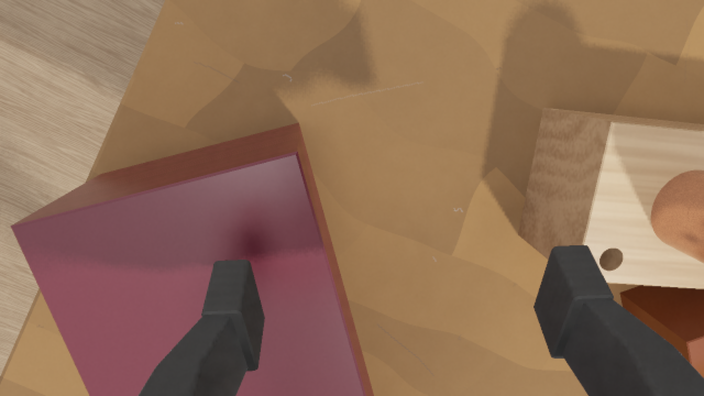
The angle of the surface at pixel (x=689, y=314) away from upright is 0°.
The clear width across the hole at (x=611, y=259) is 10 mm.
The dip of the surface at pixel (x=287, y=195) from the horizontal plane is 0°.
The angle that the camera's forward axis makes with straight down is 16°.
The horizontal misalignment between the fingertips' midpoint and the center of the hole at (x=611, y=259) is 93 mm.
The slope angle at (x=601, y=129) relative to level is 90°.
